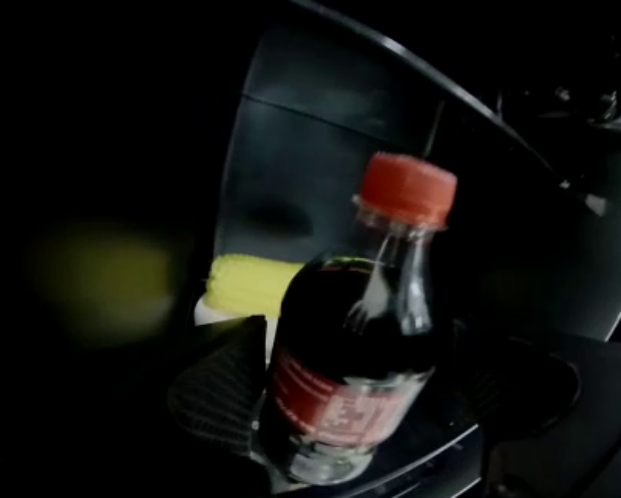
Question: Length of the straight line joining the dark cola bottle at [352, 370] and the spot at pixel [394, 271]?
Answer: 4.6 cm.

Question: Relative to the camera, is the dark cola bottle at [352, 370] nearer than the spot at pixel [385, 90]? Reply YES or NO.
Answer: YES.

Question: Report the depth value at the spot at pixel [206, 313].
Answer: 19.0 cm.

